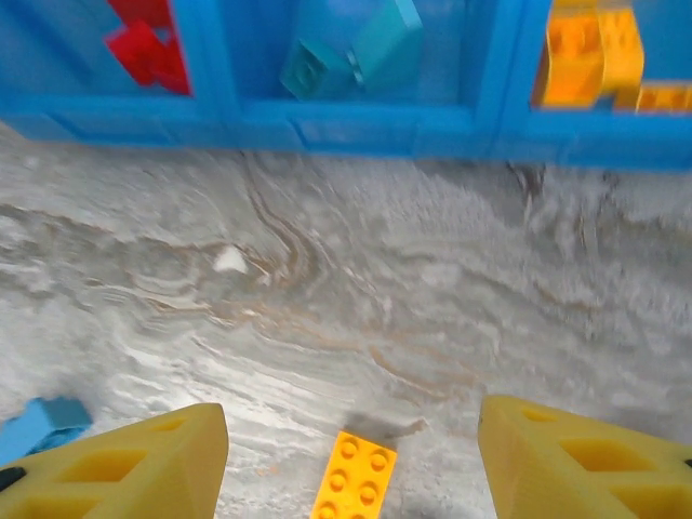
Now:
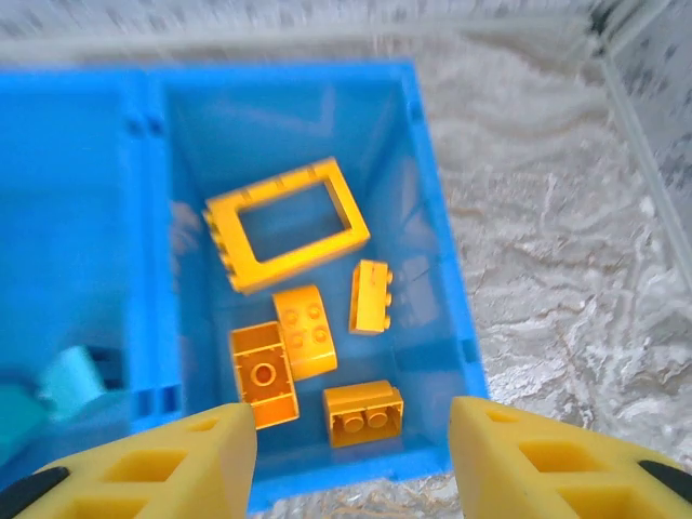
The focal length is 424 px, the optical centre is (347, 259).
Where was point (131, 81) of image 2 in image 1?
out of view
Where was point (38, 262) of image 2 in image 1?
out of view
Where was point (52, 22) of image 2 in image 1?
out of view
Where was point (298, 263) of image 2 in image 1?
out of view
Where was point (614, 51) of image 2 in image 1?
out of view
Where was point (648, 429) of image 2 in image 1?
out of view
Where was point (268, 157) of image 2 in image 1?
out of view
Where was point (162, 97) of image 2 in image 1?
out of view
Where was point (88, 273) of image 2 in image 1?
out of view
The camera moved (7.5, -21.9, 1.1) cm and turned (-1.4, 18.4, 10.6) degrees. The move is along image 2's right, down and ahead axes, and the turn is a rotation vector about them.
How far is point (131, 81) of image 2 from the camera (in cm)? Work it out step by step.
Match in image 1: out of view, so can't triangulate
Estimated depth ≈ 21.7 cm
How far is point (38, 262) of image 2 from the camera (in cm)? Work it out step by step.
Match in image 1: out of view, so can't triangulate
Estimated depth ≈ 29.0 cm
